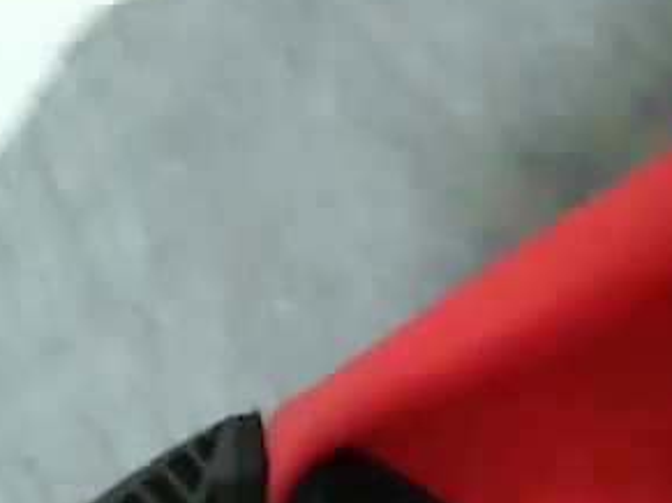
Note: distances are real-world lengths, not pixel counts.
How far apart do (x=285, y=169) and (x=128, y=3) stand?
0.071 meters

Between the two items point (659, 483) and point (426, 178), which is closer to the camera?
point (659, 483)

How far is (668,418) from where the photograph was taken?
169 mm

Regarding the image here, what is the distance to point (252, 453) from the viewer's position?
0.123 meters

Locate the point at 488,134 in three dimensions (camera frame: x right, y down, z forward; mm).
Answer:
(31, -23, 210)

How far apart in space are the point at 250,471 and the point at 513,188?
0.103 m

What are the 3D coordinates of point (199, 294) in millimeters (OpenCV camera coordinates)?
(-32, 10, 241)

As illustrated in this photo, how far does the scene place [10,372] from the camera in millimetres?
270

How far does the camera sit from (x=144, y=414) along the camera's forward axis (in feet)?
0.801

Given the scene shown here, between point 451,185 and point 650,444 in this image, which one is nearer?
point 650,444

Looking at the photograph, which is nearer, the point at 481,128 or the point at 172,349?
the point at 481,128

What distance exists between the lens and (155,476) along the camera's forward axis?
0.117 meters

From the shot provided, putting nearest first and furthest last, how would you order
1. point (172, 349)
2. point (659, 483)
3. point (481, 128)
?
point (659, 483), point (481, 128), point (172, 349)

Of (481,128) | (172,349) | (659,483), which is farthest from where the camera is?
(172,349)

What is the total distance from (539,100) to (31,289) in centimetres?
14.2

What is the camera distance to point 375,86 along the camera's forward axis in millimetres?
226

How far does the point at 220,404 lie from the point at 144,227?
0.165ft

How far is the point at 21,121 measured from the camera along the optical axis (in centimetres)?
28.4

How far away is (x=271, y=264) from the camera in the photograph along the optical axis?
0.761 feet

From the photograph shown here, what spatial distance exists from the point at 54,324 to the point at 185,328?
0.142 ft

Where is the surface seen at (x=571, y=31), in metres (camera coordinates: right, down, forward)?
(0.046, -0.043, 0.204)

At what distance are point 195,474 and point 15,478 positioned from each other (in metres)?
0.160

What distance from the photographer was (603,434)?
171 mm
